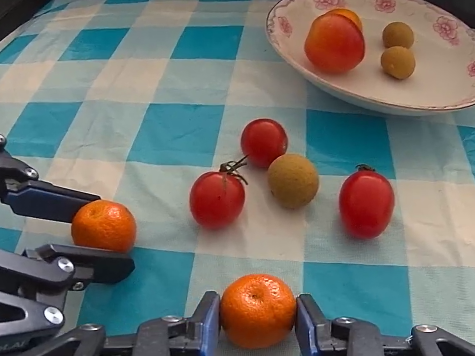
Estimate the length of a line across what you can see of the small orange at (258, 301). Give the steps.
Physical size ≈ 2.7 cm
Endpoints: (258, 273), (258, 348)
Size in pixels = 348 - 273 = 75 px
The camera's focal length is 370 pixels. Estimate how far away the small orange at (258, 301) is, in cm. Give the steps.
Distance from the camera = focal length × physical size / size in pixels = 370 × 2.7 / 75 = 13.3 cm
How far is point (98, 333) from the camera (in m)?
0.085
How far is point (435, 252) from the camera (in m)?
0.177
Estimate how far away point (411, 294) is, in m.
0.167
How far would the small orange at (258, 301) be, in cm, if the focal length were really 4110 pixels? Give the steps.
Distance from the camera = focal length × physical size / size in pixels = 4110 × 2.7 / 75 = 148.0 cm
